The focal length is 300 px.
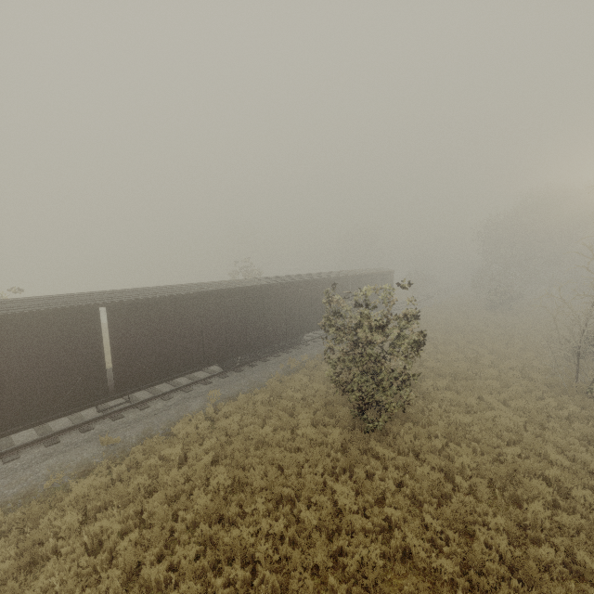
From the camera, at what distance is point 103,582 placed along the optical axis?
20.2ft

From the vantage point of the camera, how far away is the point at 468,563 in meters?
6.57

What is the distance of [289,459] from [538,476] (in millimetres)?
7570

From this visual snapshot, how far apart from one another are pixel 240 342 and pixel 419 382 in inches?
390

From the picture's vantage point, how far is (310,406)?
535 inches

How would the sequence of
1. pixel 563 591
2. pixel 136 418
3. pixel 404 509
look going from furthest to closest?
pixel 136 418
pixel 404 509
pixel 563 591

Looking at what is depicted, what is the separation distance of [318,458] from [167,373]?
23.8ft

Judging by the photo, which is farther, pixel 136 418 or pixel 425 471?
pixel 136 418

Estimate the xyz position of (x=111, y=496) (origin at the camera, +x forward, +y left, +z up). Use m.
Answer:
(8.18, 5.10, -5.48)

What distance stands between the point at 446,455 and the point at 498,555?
3.35 m

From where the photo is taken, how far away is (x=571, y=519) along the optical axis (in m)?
7.10

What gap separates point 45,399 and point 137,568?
19.9ft

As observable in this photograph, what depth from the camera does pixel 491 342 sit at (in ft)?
70.5

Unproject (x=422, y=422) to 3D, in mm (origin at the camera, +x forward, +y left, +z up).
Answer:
(12008, -5085, -5085)

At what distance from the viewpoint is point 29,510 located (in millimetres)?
7453

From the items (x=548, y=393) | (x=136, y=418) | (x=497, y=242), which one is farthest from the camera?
(x=497, y=242)

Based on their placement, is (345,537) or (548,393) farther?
(548,393)

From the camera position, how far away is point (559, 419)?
11672mm

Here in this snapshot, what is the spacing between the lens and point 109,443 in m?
10.5
